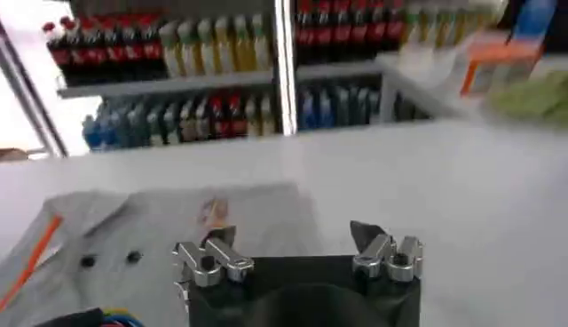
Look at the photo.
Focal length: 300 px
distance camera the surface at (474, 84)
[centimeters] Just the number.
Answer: 65.4
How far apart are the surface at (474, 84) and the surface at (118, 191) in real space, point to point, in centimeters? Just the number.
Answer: 73.8
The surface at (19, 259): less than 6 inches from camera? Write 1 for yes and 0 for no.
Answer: 0
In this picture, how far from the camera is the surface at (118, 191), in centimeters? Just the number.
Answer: 42.4
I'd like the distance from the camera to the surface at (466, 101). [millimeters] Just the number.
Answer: 637
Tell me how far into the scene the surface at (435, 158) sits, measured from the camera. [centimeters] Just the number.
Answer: 44.8
